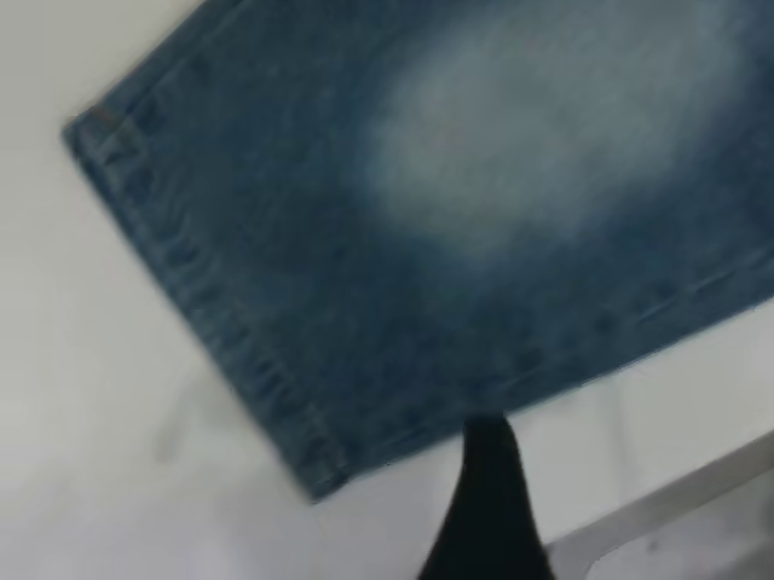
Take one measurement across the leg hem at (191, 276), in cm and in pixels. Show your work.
Actual span ≈ 17.8 cm
Opposite edges: (82, 113), (335, 491)
Apparent span = √((335 − 82)² + (491 − 113)²) = 455 px
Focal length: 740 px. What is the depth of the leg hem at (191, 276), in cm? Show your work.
Distance from the camera = focal length × actual span ÷ apparent span = 740 × 17.8 ÷ 455 = 28.9 cm
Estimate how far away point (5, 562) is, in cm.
30.2
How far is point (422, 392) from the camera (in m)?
0.303
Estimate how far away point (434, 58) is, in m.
0.291
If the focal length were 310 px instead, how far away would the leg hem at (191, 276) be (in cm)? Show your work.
Distance from the camera = focal length × actual span ÷ apparent span = 310 × 17.8 ÷ 455 = 12.1 cm
